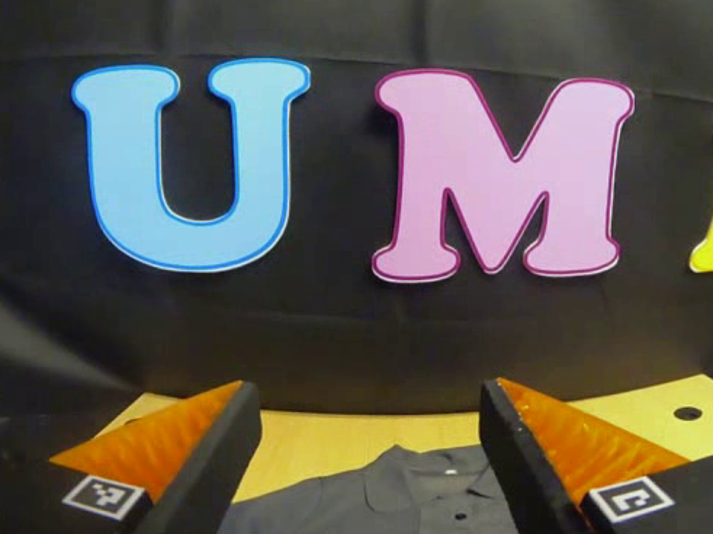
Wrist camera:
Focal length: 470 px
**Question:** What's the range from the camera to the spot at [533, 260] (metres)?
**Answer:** It's about 0.599 metres away.

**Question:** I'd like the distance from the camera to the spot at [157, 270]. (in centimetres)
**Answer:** Estimated at 62.4 centimetres.

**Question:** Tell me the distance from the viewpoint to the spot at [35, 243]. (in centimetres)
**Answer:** Its depth is about 61.0 centimetres.

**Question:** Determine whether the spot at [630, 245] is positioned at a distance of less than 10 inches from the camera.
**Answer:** No.

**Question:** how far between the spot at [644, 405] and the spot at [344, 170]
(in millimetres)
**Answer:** About 701 millimetres.

